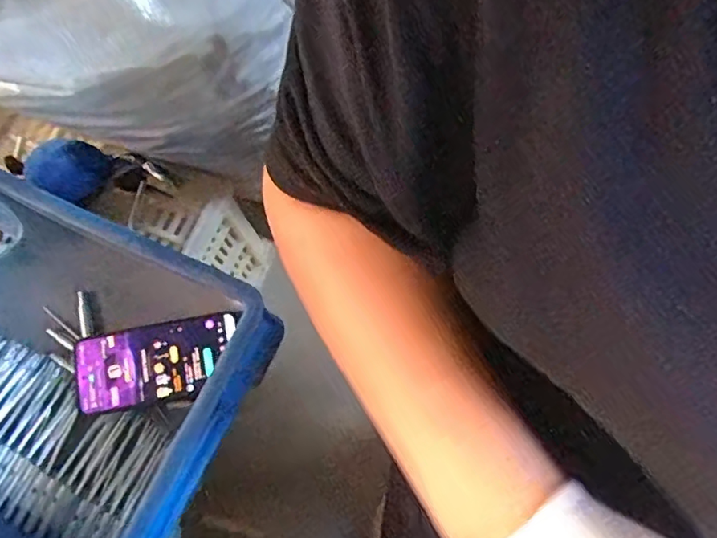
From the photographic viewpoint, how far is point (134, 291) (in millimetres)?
603

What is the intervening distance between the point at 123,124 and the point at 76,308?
24.2cm

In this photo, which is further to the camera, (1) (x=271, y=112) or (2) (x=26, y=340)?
(2) (x=26, y=340)

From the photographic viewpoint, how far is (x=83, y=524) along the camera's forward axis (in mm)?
501

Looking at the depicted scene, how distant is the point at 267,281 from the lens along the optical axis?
880 mm

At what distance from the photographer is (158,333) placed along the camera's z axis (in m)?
0.54

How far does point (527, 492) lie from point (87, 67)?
0.33 meters

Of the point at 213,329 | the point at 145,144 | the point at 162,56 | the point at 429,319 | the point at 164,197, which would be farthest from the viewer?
the point at 164,197

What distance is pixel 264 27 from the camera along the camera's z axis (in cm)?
40.5

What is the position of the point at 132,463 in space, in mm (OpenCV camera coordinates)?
(-217, 186, 525)

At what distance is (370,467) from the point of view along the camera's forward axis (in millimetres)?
795

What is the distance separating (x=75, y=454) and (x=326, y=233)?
0.41 meters

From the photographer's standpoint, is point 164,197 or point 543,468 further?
point 164,197

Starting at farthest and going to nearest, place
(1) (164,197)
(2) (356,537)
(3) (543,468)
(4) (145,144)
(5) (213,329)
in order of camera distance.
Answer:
(2) (356,537)
(1) (164,197)
(5) (213,329)
(4) (145,144)
(3) (543,468)

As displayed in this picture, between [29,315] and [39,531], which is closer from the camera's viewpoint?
[39,531]

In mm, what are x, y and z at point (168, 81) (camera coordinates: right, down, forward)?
(-133, -130, 383)

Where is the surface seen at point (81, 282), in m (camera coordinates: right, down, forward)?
(-0.296, 0.014, 0.583)

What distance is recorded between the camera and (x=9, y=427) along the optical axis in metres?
0.53

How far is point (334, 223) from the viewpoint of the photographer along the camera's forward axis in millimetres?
280

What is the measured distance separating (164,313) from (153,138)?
222mm

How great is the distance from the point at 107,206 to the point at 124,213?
19mm

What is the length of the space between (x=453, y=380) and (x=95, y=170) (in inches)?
19.95

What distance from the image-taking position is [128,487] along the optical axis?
1.689 ft
